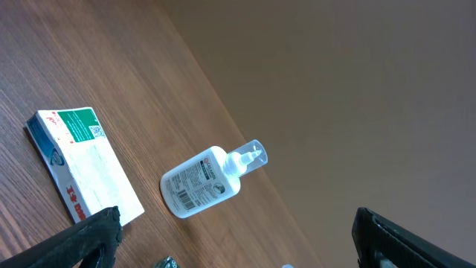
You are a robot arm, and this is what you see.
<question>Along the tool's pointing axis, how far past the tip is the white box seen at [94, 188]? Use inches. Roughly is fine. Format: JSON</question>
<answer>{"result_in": 4}</answer>
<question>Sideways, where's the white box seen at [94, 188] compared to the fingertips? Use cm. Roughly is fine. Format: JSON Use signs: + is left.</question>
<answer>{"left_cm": 12}</answer>
